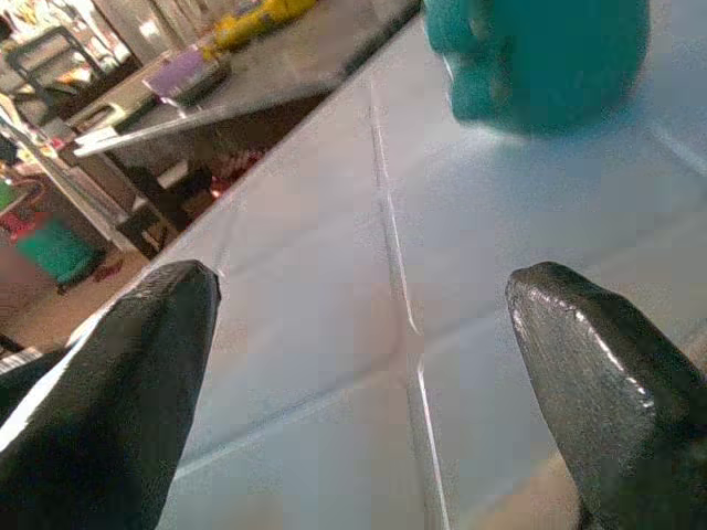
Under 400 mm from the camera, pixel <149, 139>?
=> no
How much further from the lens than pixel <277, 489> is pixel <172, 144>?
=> approx. 824 mm
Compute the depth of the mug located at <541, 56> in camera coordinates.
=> approx. 153 mm
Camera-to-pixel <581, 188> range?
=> approx. 165 mm
